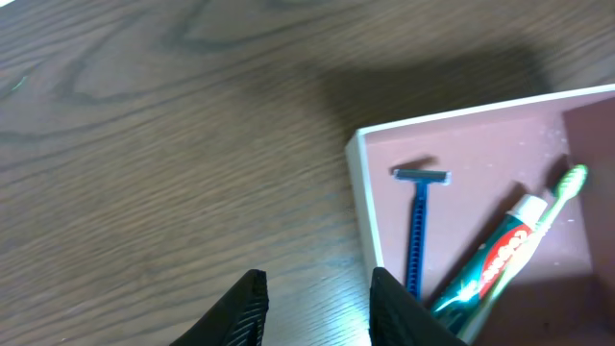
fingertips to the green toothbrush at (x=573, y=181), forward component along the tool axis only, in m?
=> 0.151
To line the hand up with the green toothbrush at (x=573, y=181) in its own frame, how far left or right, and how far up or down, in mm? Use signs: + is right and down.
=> (213, 43)
